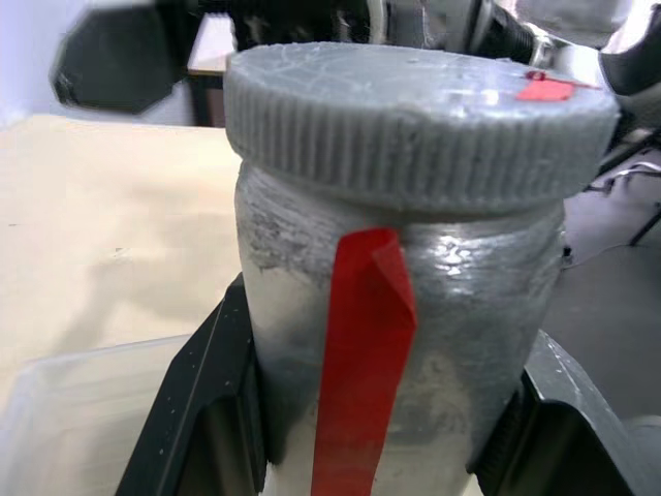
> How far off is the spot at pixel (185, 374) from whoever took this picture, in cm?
6.0
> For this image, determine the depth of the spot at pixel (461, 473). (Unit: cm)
6.6
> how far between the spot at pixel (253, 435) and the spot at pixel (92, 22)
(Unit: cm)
10.5
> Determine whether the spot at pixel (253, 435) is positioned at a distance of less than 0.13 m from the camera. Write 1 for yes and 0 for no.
1
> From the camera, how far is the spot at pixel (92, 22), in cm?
10.1
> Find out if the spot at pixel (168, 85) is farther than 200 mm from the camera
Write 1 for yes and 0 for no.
0
